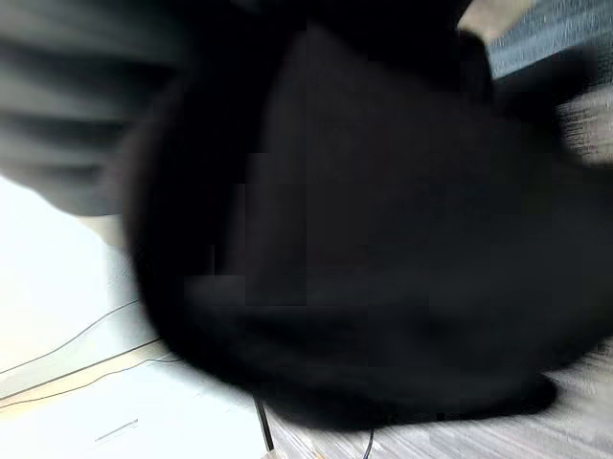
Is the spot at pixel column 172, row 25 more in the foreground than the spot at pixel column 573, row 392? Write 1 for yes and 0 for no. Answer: 1
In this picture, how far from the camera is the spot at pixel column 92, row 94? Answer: Around 6.1 cm.
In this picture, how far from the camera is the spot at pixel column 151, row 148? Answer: Around 6.3 cm.
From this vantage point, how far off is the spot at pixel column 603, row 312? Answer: Around 5.4 cm.
